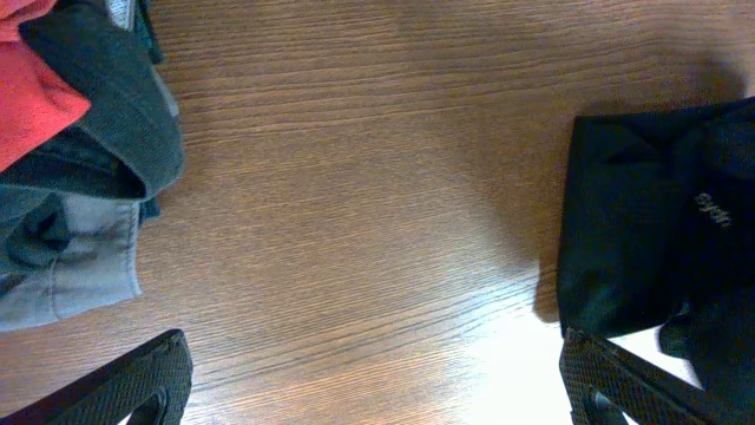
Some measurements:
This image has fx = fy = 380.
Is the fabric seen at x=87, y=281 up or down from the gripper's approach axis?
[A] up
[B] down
[B] down
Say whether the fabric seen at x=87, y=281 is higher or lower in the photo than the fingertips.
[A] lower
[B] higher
[B] higher
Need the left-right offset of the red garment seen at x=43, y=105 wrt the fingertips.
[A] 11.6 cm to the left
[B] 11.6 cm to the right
[A] 11.6 cm to the left
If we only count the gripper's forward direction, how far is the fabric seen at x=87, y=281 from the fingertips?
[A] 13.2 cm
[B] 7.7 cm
[B] 7.7 cm
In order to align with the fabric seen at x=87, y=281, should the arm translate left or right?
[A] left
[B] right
[A] left
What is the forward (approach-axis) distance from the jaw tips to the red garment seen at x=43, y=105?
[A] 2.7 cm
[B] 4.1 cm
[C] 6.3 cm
[C] 6.3 cm
